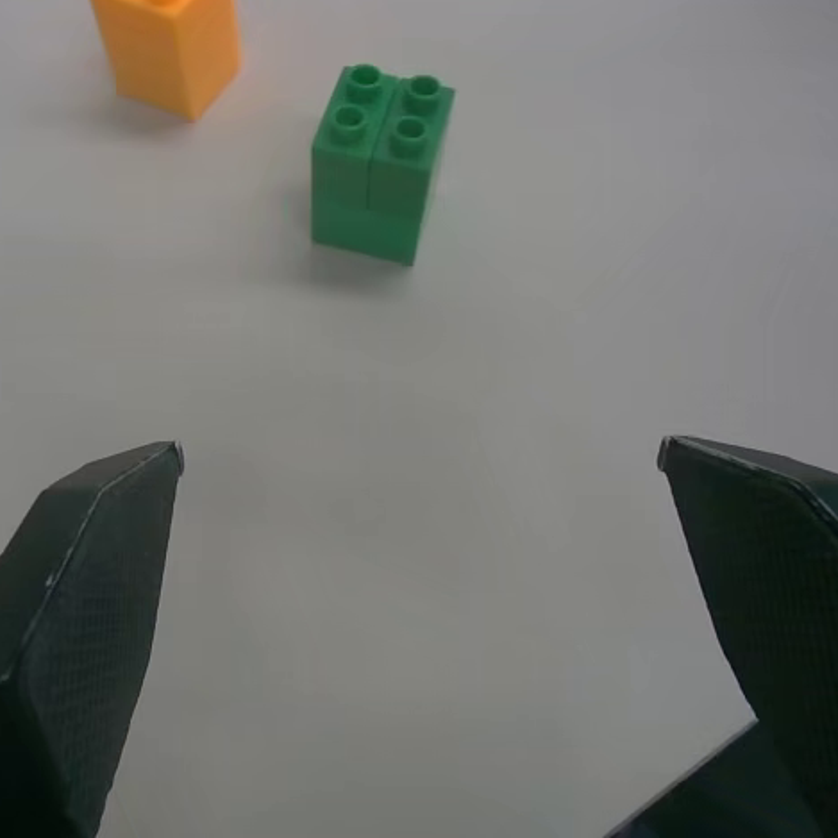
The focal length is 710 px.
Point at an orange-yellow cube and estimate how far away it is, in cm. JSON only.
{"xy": [165, 45], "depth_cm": 20.4}
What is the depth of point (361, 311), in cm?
19.6
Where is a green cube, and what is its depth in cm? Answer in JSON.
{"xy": [379, 163], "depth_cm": 17.3}
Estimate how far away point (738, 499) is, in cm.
8.1
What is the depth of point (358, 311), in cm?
19.6
